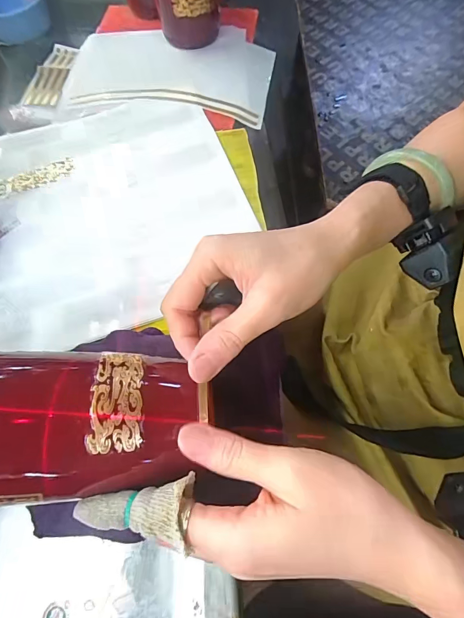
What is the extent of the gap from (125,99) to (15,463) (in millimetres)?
415

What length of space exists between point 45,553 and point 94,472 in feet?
0.431

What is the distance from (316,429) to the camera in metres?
0.376

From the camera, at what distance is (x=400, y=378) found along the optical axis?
1.055ft

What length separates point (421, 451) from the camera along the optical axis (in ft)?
1.011

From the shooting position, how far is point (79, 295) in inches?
13.06

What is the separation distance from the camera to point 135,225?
0.359 m

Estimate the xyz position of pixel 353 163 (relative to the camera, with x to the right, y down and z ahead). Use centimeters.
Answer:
(20.9, -25.4, 62.5)

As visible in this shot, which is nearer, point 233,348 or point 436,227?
point 233,348

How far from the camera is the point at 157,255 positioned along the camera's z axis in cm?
34.9

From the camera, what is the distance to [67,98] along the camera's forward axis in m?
0.445

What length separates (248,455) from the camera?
189 millimetres

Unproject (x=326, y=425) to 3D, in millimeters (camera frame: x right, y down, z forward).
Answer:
(96, 119, 377)

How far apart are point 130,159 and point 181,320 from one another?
0.250m

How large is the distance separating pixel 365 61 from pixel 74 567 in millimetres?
923

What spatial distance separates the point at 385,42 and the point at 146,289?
0.801m

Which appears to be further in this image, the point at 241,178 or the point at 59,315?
the point at 241,178

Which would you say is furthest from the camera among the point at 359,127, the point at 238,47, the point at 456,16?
the point at 456,16

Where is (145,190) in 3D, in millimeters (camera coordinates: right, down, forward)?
(-90, -123, 370)

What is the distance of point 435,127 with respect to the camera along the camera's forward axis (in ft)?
1.042

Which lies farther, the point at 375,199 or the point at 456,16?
the point at 456,16

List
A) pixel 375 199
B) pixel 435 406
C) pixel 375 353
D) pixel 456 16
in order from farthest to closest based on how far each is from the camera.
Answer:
pixel 456 16 → pixel 375 353 → pixel 435 406 → pixel 375 199

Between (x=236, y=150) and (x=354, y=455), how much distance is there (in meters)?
0.342
